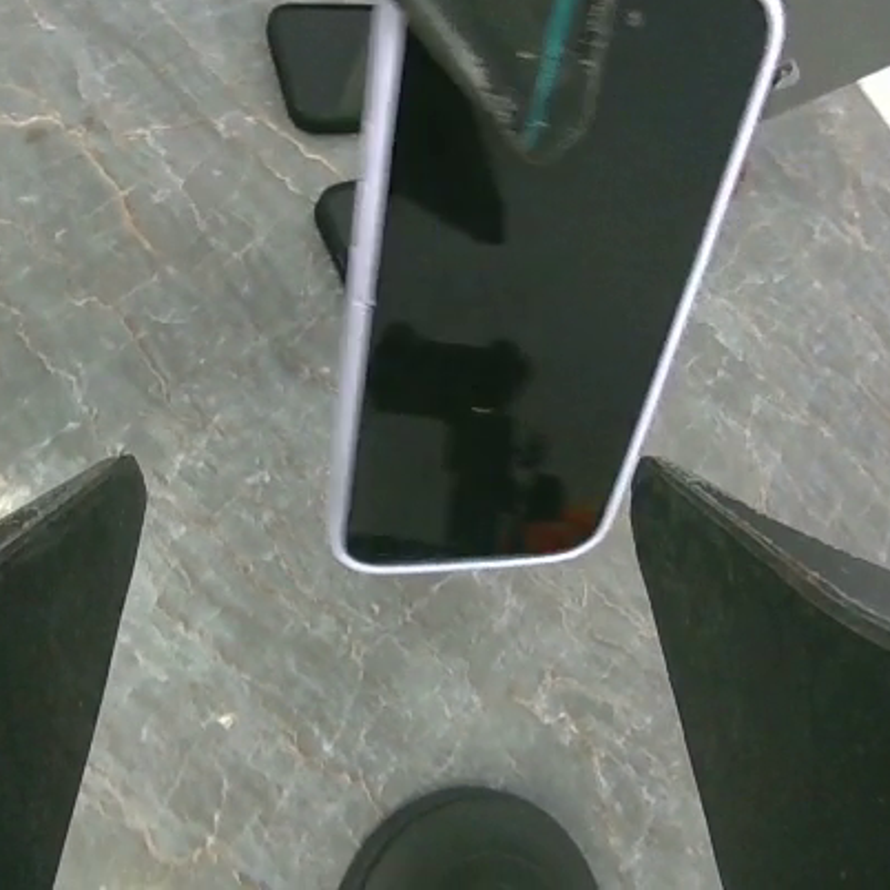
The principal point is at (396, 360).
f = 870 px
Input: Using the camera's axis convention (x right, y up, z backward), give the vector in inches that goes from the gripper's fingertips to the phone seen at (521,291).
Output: 1.1, 1.4, -1.2
